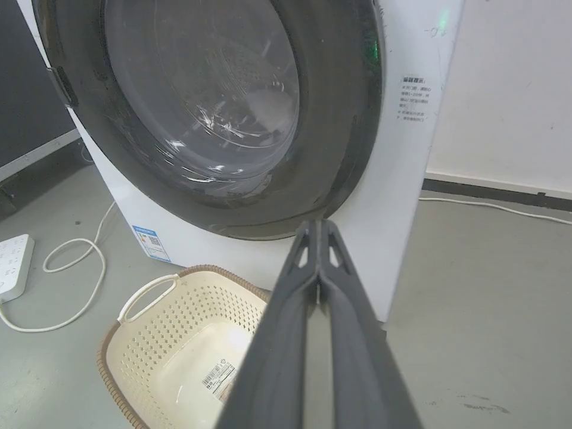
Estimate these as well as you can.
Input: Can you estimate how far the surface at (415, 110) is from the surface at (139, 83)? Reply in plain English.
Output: The vector from the surface at (139, 83) to the surface at (415, 110) has a length of 16.3 inches.
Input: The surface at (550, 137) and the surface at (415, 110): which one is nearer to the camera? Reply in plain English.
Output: Of the surface at (550, 137) and the surface at (415, 110), the lower depth value goes to the surface at (415, 110).
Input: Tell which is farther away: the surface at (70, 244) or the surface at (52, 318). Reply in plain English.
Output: In this photo, of the surface at (70, 244) and the surface at (52, 318), the more distant one is the surface at (70, 244).
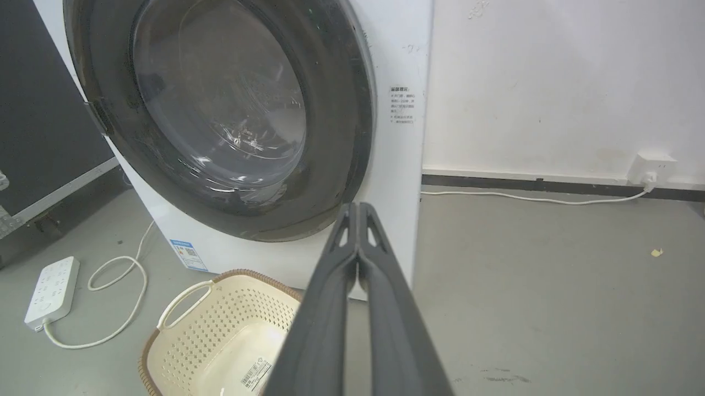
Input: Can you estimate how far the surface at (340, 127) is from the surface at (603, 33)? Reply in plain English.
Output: The vector from the surface at (603, 33) to the surface at (340, 127) has a length of 31.6 inches.
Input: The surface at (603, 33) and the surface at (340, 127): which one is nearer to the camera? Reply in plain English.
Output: Of the surface at (603, 33) and the surface at (340, 127), the lower depth value goes to the surface at (340, 127).
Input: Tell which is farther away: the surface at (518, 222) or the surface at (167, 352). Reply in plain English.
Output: In this photo, of the surface at (518, 222) and the surface at (167, 352), the more distant one is the surface at (518, 222).
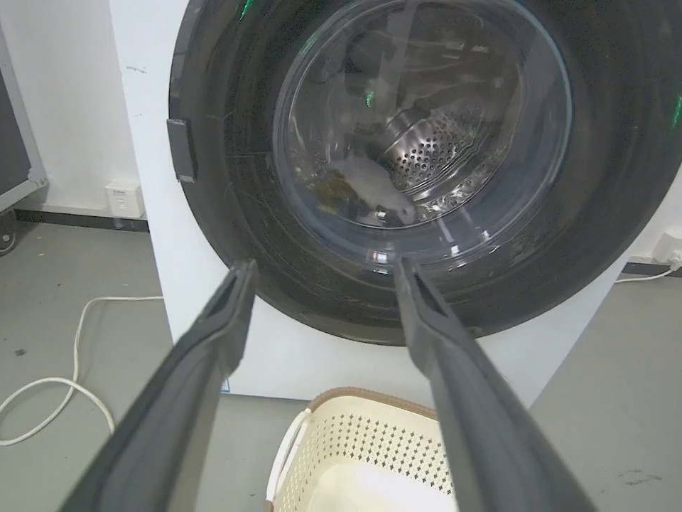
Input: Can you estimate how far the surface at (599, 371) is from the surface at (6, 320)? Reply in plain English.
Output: The vector from the surface at (6, 320) to the surface at (599, 371) has a length of 52.8 inches.
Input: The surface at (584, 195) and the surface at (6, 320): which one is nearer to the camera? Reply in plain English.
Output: Of the surface at (584, 195) and the surface at (6, 320), the lower depth value goes to the surface at (584, 195).
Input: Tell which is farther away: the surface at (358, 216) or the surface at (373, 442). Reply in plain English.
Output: In this photo, of the surface at (358, 216) and the surface at (373, 442), the more distant one is the surface at (373, 442).
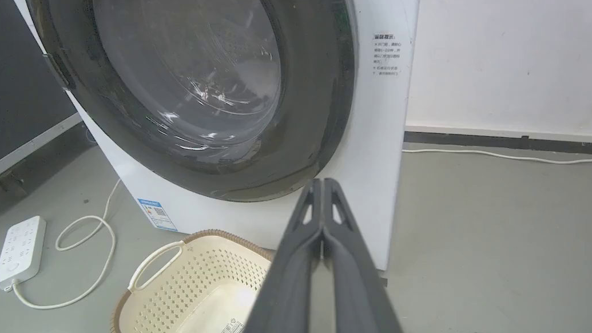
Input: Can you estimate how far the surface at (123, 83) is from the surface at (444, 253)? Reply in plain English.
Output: The vector from the surface at (444, 253) to the surface at (123, 83) has a length of 28.8 inches.
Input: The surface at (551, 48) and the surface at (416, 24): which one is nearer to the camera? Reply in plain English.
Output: Of the surface at (551, 48) and the surface at (416, 24), the lower depth value goes to the surface at (416, 24).
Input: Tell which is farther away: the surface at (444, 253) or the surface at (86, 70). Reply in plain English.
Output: In this photo, of the surface at (444, 253) and the surface at (86, 70), the more distant one is the surface at (444, 253).
